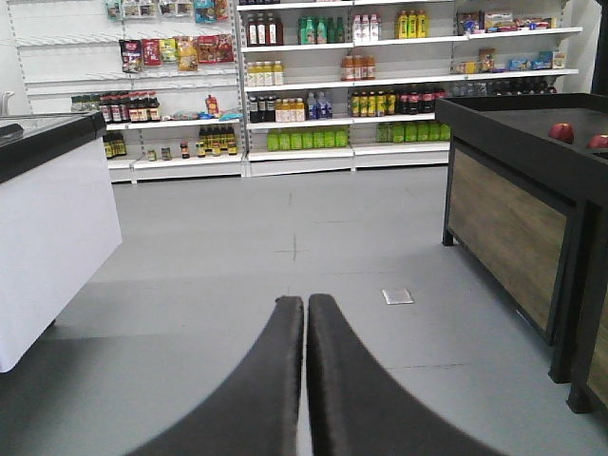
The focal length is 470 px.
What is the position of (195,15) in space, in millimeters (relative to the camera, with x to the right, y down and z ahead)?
(-877, -1640, 3959)

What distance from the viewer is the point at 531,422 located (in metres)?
1.349

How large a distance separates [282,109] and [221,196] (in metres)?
0.950

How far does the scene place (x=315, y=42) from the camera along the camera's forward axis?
381.9cm

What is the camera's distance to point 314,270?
91.14 inches

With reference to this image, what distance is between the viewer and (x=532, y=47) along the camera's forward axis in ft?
13.568

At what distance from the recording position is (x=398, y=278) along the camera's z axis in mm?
2189

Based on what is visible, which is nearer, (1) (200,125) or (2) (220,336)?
(2) (220,336)

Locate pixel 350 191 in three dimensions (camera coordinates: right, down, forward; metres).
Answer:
(0.367, -0.156, 3.503)

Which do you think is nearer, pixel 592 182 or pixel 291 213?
pixel 592 182

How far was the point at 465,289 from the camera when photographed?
2.064m

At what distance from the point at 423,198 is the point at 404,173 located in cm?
65.6

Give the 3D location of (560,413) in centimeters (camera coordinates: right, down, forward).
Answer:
(75.4, 58.4, 137.4)

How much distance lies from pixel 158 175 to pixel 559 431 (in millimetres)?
3434

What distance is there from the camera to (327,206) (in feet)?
10.529

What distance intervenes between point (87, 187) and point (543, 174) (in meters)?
1.444

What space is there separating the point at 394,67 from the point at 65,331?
334.7 cm

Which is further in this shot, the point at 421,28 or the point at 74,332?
the point at 421,28

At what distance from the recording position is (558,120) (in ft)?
6.219

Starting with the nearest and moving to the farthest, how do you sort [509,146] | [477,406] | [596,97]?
1. [477,406]
2. [509,146]
3. [596,97]

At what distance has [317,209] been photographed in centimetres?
315.7

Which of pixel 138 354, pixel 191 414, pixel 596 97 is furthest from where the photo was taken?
pixel 596 97

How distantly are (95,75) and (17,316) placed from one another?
132.92 inches
